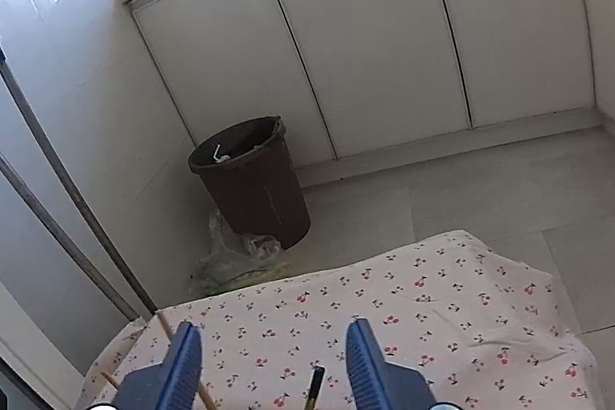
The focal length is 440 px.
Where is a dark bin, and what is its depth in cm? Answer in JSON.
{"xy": [253, 186], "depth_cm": 101.4}
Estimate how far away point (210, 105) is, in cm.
120.3
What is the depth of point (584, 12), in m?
0.816
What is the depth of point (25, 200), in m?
0.596
